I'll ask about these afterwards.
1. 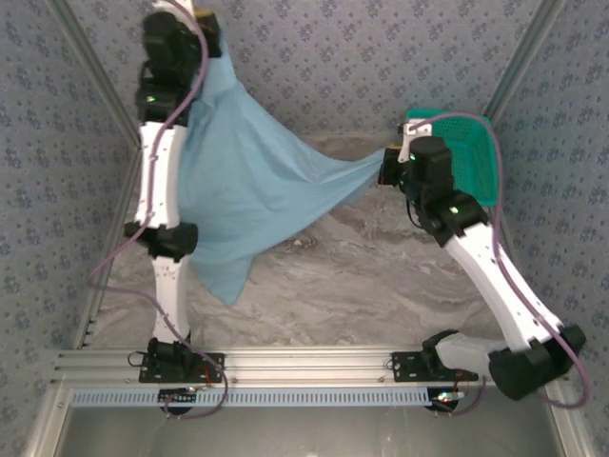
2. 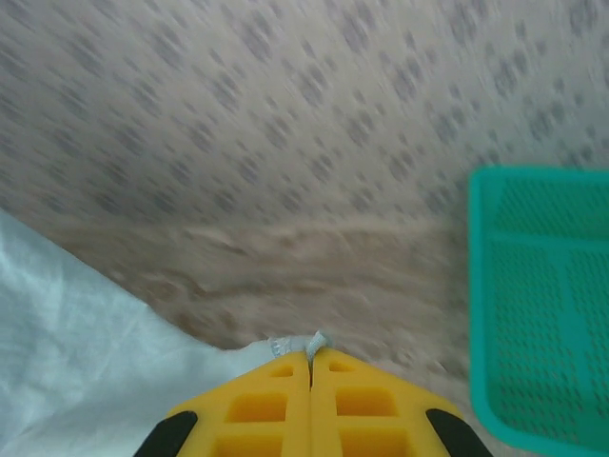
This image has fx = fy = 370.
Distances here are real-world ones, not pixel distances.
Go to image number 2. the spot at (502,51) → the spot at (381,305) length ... 33.4 cm.
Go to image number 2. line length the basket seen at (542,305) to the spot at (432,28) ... 35.9 cm.
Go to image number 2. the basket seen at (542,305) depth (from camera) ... 46.4 cm.
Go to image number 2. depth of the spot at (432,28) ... 40.2 cm.
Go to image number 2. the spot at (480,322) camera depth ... 35.0 cm.
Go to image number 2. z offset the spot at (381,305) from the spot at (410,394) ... 42.9 cm.
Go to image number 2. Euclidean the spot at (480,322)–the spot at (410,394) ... 32.3 cm.
